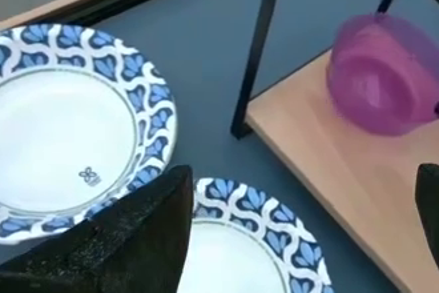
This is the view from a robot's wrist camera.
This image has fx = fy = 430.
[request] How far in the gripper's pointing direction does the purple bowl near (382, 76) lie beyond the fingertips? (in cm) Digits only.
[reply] 27.3
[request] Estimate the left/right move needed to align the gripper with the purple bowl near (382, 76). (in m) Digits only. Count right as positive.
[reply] 0.091
